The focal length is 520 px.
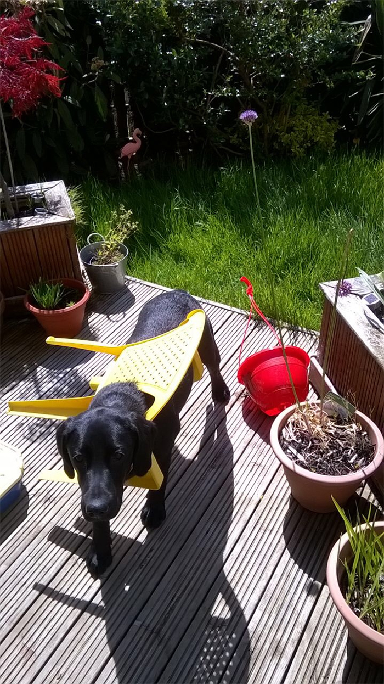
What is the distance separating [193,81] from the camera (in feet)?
15.1

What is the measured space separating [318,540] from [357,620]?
50 cm

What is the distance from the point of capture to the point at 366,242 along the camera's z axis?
3459mm

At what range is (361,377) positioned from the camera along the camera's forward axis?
86.0 inches

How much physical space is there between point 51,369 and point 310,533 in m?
1.65

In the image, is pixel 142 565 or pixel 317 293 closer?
pixel 142 565

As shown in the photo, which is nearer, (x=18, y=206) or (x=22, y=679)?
(x=22, y=679)

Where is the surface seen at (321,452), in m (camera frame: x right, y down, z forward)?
(0.49, 0.42, 1.98)

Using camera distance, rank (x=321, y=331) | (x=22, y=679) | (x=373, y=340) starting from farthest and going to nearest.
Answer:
(x=321, y=331)
(x=373, y=340)
(x=22, y=679)

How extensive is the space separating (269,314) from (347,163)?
203cm

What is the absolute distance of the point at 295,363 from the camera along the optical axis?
8.13 ft

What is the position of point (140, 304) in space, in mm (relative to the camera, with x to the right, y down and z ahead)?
(-340, -249, 3438)

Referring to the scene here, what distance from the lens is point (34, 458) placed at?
2.40 meters

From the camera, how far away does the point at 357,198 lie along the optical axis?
3984 millimetres

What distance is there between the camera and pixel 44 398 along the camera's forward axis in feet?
9.02

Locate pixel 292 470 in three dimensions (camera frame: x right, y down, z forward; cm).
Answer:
(37, 48, 193)

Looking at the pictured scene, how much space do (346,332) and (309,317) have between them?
869 millimetres

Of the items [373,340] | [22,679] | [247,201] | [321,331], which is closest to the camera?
[22,679]

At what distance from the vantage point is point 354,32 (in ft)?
15.3

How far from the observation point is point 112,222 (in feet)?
12.7

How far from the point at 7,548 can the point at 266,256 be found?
1495mm

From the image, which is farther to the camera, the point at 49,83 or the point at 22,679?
the point at 49,83

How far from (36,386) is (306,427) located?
1.51 meters
